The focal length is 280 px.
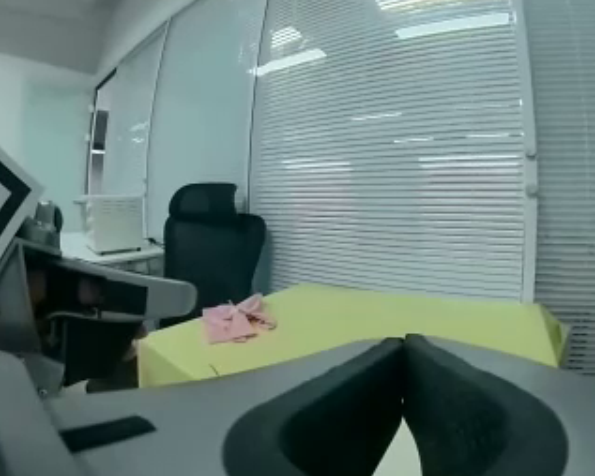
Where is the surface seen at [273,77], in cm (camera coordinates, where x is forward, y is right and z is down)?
(111.9, -13.8, -65.4)

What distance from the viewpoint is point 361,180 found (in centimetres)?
89.0

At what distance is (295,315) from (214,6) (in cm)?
175.3

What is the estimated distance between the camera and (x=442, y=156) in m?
0.71

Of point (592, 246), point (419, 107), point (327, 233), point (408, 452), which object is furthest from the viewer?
point (327, 233)

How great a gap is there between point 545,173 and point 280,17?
1.25 meters

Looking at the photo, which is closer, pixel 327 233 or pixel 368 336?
pixel 368 336

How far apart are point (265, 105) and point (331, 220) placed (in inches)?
22.61

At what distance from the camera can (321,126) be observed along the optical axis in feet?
3.19

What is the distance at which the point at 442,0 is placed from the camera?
642 millimetres

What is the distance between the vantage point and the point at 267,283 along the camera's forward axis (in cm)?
120.9

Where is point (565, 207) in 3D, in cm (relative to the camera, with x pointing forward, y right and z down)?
(51.0, 68.2, -6.1)

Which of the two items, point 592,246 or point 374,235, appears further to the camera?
point 374,235

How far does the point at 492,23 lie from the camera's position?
552 millimetres

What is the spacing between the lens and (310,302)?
83.7cm

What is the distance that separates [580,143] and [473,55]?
41.6 centimetres

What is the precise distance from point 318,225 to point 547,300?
0.78 m

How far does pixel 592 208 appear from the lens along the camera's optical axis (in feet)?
1.51

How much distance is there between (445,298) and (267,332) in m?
0.48

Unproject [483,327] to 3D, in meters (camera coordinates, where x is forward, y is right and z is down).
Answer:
(0.522, 0.386, 0.213)

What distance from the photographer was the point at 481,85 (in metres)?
0.61

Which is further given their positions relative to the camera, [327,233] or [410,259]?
[327,233]

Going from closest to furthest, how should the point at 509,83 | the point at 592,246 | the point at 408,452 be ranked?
1. the point at 408,452
2. the point at 592,246
3. the point at 509,83
